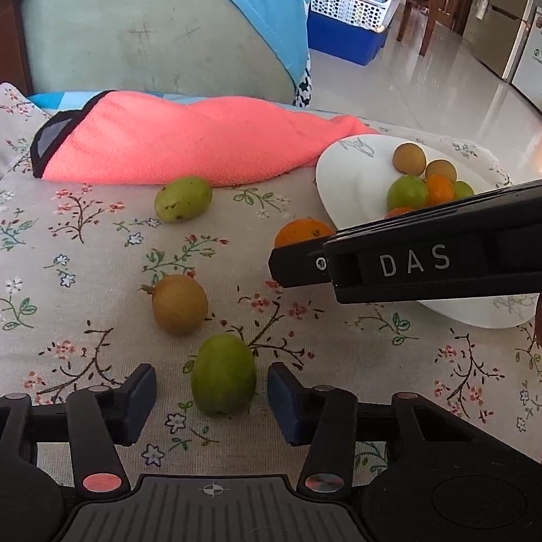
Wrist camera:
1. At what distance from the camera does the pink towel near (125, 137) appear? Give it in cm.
25.8 cm
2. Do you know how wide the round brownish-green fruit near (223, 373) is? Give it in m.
0.027 m
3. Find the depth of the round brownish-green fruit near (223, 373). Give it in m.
0.148 m
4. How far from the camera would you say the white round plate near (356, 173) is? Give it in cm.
27.2 cm
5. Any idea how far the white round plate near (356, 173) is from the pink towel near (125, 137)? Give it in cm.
17.7 cm
